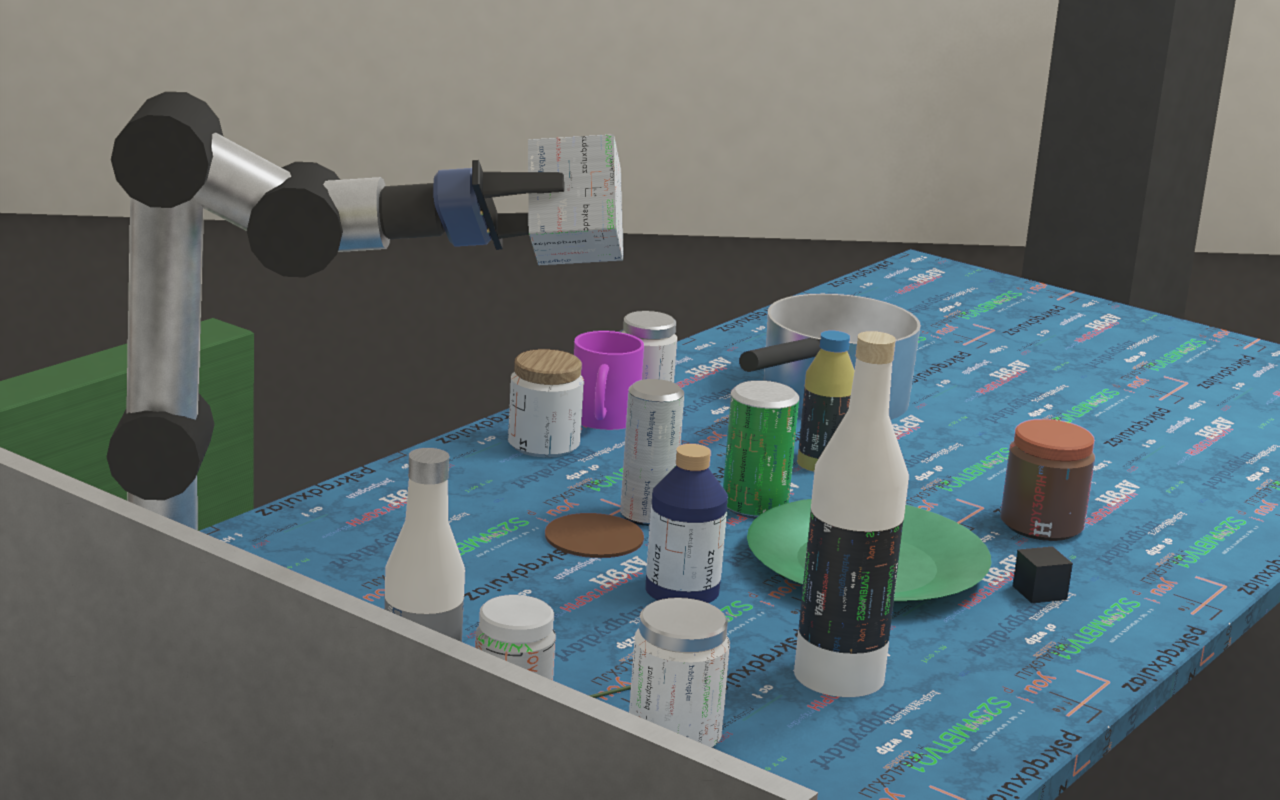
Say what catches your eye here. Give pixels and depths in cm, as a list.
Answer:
- coaster (594,535): 204.9 cm
- can (760,447): 209.0 cm

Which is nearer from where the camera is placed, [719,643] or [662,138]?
[719,643]

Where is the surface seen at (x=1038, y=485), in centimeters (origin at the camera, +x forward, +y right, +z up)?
(209.5, 38.4, -8.2)

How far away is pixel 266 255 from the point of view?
1.763m

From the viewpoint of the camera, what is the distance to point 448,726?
1489mm

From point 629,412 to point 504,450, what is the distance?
0.227 m

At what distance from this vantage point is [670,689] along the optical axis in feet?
5.437

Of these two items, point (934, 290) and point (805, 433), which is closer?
point (805, 433)

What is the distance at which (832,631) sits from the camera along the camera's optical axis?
1774mm

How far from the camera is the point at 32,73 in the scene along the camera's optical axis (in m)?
5.396

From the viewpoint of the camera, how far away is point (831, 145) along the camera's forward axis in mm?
5685

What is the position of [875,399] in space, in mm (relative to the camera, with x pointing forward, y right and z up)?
(1723, 187, 0)

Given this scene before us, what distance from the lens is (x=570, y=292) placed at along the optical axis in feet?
17.103

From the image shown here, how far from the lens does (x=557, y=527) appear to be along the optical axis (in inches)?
81.13

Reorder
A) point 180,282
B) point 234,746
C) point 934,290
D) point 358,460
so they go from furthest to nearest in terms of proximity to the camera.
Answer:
point 358,460
point 934,290
point 180,282
point 234,746

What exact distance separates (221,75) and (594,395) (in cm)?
339.8

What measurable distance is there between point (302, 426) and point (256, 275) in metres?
0.970

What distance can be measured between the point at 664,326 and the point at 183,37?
11.049ft
